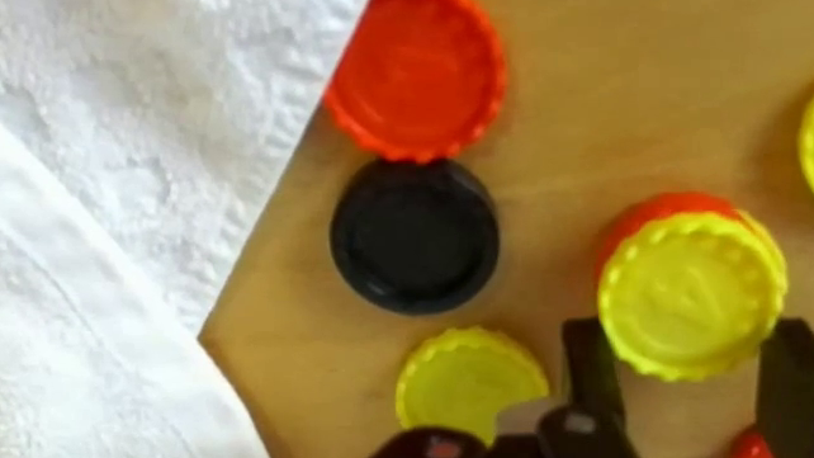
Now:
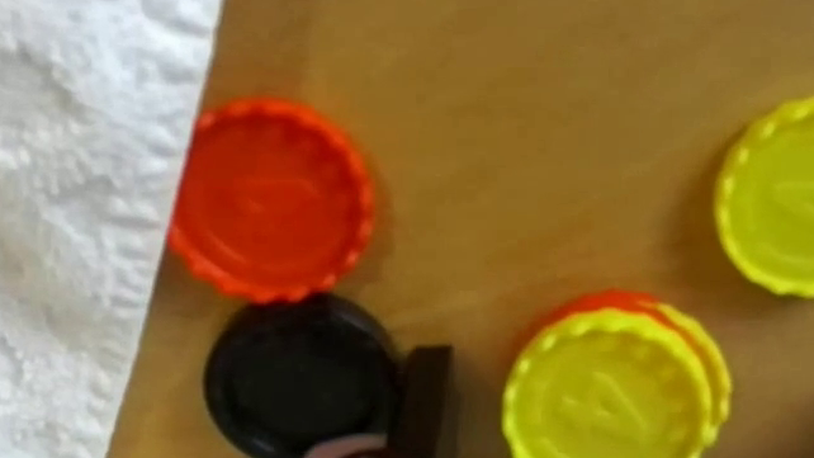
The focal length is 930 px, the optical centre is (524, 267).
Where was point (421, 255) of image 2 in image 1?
[535, 137]
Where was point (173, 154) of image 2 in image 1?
[349, 17]
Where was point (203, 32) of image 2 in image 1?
out of view
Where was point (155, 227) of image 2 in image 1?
[318, 80]
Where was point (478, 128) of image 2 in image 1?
[607, 30]
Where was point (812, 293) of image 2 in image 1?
out of view
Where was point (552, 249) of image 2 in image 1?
[651, 148]
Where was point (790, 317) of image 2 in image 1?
out of view
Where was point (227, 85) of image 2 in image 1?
out of view
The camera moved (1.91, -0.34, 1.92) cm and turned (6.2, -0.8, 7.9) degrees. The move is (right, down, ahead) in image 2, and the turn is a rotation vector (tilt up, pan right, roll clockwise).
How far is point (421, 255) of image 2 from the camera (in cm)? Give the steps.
Same point in image 1: (535, 137)
Lens distortion: small
Corrected for the turn = (535, 137) rotated by (-6.2, 0.8, -7.9) degrees = (537, 237)
Parallax in x = 537 - 421 = 116 px
Pixels from centre = 537 - 524 = 13 px
Depth = (focal length * move right - pixels from centre * move ahead) / parallax = (930 * 1.91 - 13 * 1.92) / 116 = (1776.3 - 24.96) / 116 = 1751.34 / 116 = 15.1 cm
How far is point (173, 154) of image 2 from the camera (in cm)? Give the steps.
Same point in image 1: (349, 17)
Lens distortion: small
Corrected for the turn = (349, 17) rotated by (-6.2, 0.8, -7.9) degrees = (341, 147)
Parallax in x = 341 - 173 = 168 px
Pixels from centre = 341 - 524 = -183 px
Depth = (focal length * move right - pixels from centre * move ahead) / parallax = (930 * 1.91 - (-183) * 1.92) / 168 = (1776.3 - (-351.36)) / 168 = 2127.66 / 168 = 12.7 cm
